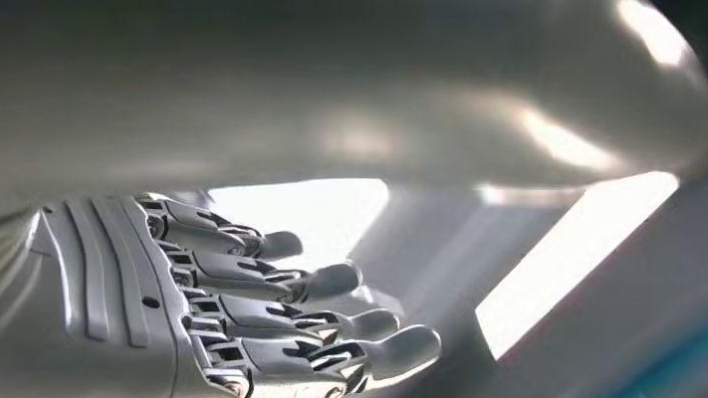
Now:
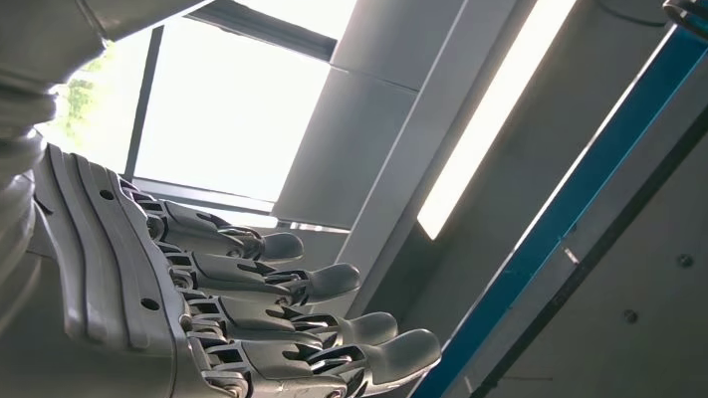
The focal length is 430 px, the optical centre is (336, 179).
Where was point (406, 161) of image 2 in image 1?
[485, 262]
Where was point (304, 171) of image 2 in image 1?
[377, 245]
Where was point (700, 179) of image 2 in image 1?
out of view
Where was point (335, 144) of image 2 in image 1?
[415, 226]
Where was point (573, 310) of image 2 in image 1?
out of view
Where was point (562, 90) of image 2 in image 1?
[681, 233]
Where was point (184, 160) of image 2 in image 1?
[265, 204]
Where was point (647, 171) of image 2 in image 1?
out of view
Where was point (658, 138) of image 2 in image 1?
out of view
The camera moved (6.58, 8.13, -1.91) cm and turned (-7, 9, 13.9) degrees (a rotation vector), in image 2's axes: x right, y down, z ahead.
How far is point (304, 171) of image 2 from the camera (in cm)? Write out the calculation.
In image 1: (377, 245)
Lens distortion: small
With the camera's turn undone = (377, 245) rotated by (7, -9, -13.9) degrees = (318, 189)
Disparity in y = 189 - 171 = 18 px
Pixels from centre = 189 - 179 = 10 px
Depth = (focal length * move down - pixels from centre * move ahead) / disparity = (430 * 8.13 - 10 * (-1.91)) / 18 = (3495.9 - (-19.1)) / 18 = 3515 / 18 = 195.3 cm
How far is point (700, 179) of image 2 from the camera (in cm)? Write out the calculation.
In image 1: out of view, so can't triangulate
Depth ~ 134.8 cm
